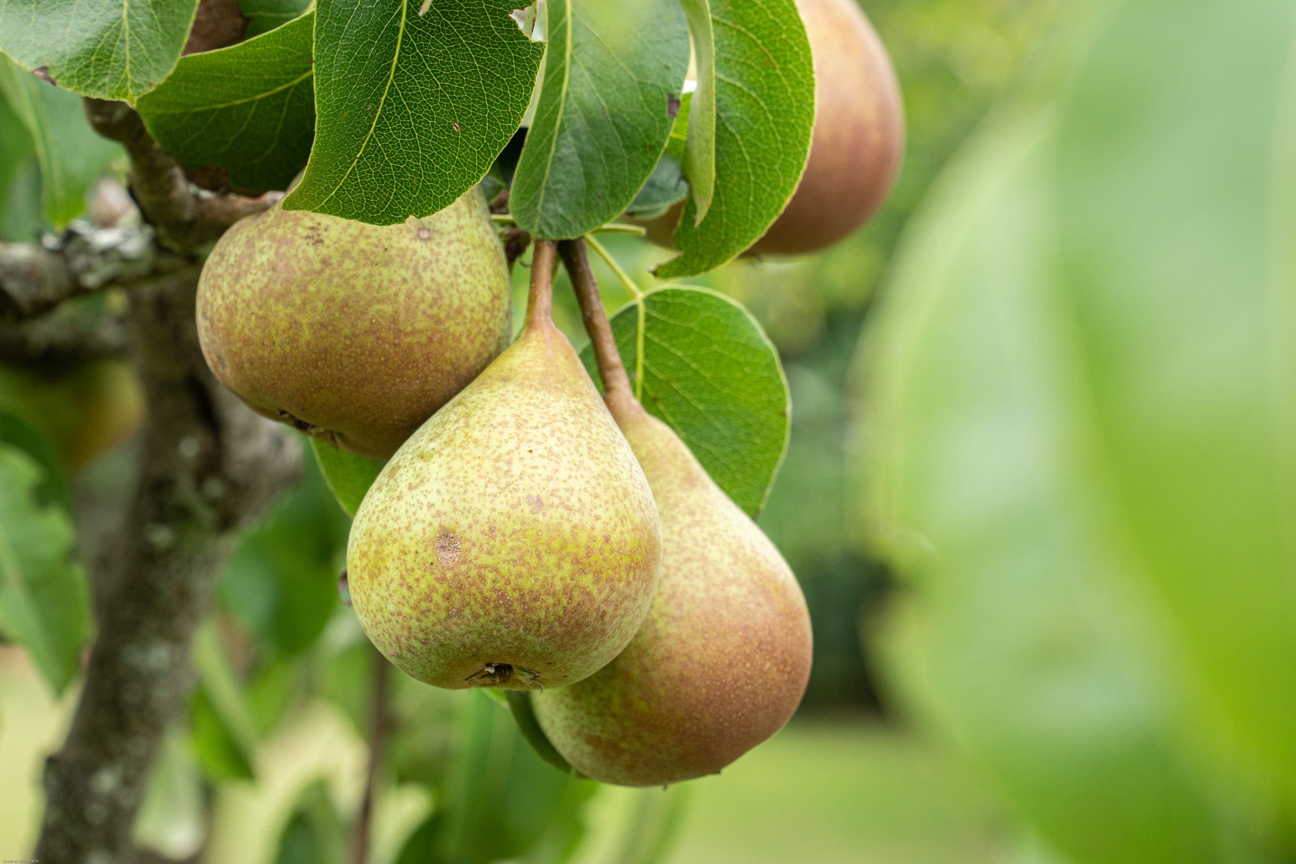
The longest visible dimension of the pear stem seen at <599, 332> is 4.0 centimeters.
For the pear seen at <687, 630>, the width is 5.7 centimeters.
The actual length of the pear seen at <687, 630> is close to 10.4 centimeters.
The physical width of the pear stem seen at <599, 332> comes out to 0.5 centimeters.
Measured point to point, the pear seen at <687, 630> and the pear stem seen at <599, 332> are 7.2 centimeters apart.
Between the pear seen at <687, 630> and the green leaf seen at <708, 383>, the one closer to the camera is the pear.
